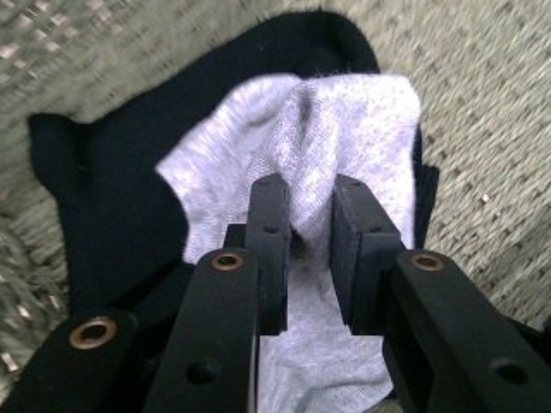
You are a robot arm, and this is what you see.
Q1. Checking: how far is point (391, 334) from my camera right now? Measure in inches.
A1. I'd say 3.1 inches.

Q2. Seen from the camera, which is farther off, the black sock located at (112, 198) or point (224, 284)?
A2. The black sock located at (112, 198) is further.

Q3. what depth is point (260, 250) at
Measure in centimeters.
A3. Approximately 8.3 centimeters.

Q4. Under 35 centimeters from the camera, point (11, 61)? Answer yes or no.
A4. Yes

